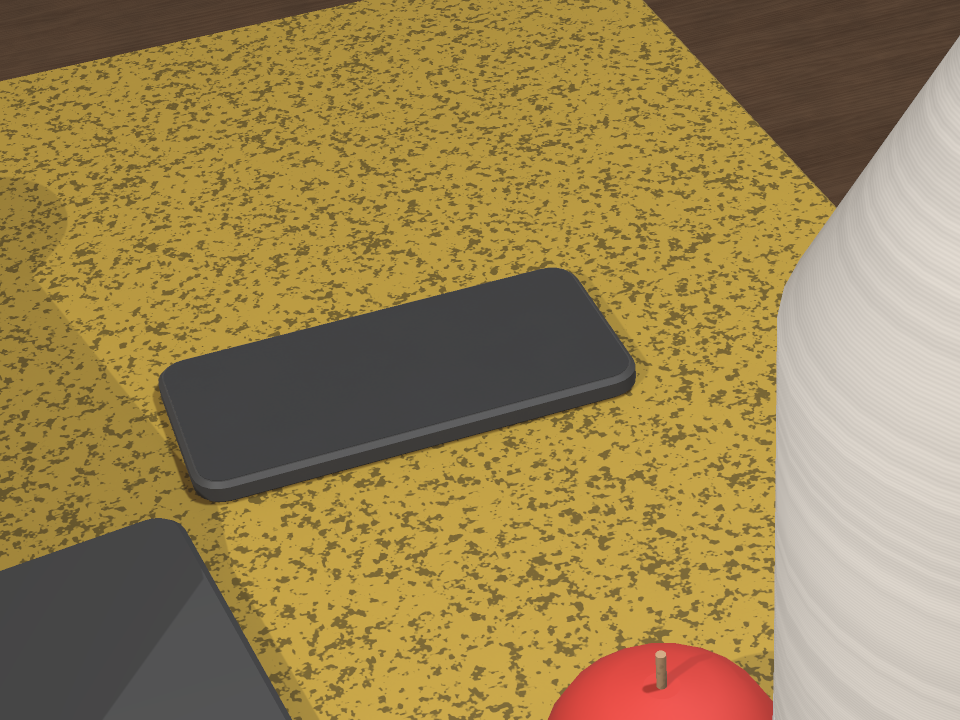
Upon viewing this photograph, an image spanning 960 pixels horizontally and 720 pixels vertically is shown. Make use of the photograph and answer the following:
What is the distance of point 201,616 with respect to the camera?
1.922 ft

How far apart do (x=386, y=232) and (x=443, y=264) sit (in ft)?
0.103

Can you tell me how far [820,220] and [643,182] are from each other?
0.227ft

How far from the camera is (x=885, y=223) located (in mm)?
278

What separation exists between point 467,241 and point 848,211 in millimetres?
463

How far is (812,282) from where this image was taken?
295 mm

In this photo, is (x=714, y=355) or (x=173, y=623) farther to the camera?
(x=714, y=355)

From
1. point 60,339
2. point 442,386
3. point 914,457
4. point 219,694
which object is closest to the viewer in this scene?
point 914,457

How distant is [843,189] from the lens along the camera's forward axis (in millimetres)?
1963

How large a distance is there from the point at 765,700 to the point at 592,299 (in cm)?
24.2

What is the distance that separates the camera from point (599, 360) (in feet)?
2.211

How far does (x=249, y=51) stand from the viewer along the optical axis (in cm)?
88.0

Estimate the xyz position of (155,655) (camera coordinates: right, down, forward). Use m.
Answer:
(-0.089, 0.081, 0.575)

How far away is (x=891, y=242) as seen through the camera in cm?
27.6

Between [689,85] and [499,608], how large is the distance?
30.3cm

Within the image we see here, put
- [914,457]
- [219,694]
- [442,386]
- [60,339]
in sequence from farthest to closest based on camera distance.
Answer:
[60,339]
[442,386]
[219,694]
[914,457]

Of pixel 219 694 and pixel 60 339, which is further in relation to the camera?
pixel 60 339

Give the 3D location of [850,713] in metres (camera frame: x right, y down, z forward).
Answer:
(0.054, 0.052, 0.307)

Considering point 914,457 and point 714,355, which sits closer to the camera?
point 914,457

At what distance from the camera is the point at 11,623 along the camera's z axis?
59.0 centimetres

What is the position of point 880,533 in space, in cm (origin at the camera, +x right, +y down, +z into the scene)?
(5.4, 2.3, 28.1)

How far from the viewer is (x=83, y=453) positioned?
0.669 m

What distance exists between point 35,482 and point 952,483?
439 millimetres
